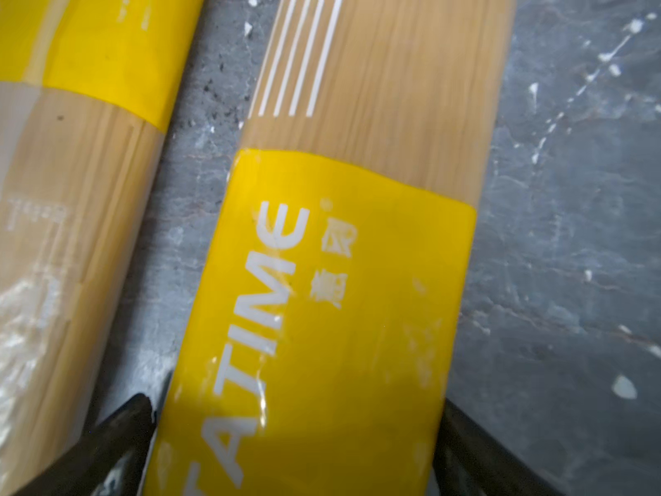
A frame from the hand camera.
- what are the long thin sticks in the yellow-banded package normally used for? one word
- eating
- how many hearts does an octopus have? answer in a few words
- it has three hearts
- depth from camera for the surface at [609, 118]
Reply in plain English.
- Looks like 0.124 m.
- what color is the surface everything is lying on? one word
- grey
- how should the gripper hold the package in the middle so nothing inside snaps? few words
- gently, without bending it
